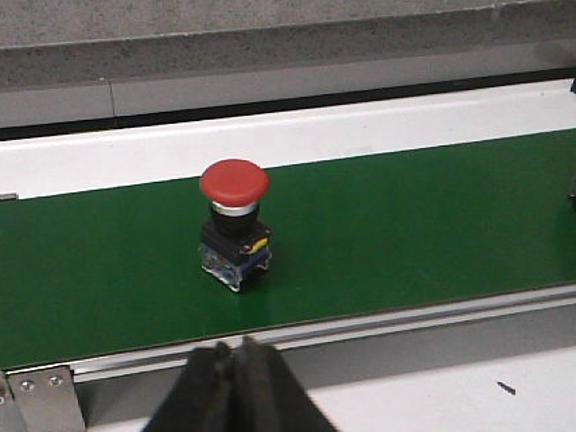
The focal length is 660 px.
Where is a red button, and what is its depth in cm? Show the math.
Pixel: (233, 183)
Endpoints: (201, 183), (268, 183)
Span in the image = 268 − 201 = 67 px
Actual span ≈ 3.9 cm
Depth = focal length × actual span ÷ span in the image = 660 × 3.9 ÷ 67 = 38.4 cm
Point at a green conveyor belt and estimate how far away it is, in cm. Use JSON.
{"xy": [8, 284], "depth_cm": 41.7}
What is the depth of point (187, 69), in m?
0.626
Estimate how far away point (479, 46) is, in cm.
67.1
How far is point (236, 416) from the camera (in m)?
0.103
